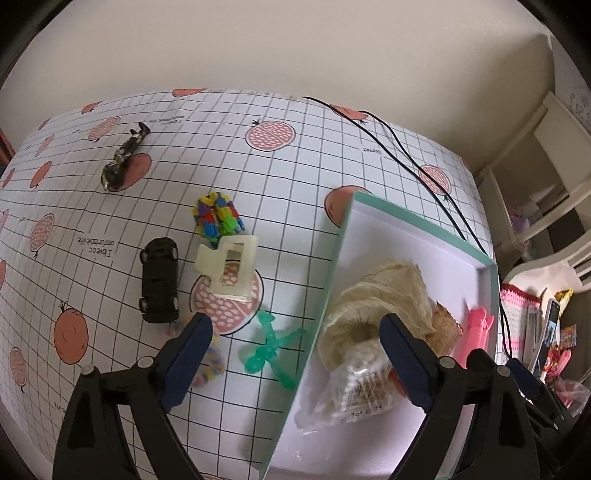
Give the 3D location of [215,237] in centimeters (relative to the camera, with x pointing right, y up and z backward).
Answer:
(-6.7, 1.4, -18.5)

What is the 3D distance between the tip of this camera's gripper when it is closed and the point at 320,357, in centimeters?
6.8

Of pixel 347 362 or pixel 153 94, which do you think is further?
pixel 153 94

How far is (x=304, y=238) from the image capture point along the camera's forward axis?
0.737 feet

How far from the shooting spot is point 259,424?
15.4 cm

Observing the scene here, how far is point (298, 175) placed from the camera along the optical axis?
25.4cm

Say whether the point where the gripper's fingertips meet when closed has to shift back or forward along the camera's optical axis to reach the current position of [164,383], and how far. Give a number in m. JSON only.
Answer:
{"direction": "back", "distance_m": 0.072}

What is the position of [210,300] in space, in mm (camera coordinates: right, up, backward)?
(-74, -41, -189)

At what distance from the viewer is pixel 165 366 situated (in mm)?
65

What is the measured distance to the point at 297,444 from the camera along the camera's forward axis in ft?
0.488

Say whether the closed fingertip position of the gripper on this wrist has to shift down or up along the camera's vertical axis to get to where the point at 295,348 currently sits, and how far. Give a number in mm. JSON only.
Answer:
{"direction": "down", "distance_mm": 46}

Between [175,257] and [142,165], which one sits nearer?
[175,257]

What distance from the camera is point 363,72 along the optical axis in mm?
286

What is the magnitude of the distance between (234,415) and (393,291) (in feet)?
0.566

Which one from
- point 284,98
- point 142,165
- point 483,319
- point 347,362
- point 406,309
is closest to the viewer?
point 347,362

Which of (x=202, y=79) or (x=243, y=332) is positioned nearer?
(x=243, y=332)

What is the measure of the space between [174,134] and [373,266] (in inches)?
12.30

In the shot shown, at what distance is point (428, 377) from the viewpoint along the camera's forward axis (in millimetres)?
61

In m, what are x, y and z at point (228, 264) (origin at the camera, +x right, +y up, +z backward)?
(-0.053, -0.009, -0.181)

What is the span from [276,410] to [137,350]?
137mm

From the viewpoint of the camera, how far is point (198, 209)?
0.602ft

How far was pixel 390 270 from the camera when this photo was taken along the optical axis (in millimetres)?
188

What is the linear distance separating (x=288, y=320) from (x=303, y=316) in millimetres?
14

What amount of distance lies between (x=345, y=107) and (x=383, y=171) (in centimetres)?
18.2

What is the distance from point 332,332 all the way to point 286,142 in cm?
23.6

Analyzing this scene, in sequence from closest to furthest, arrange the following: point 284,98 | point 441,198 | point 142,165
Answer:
1. point 142,165
2. point 441,198
3. point 284,98

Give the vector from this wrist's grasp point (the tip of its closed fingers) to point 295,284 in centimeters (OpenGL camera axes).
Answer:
(0.1, 0.7, -7.6)
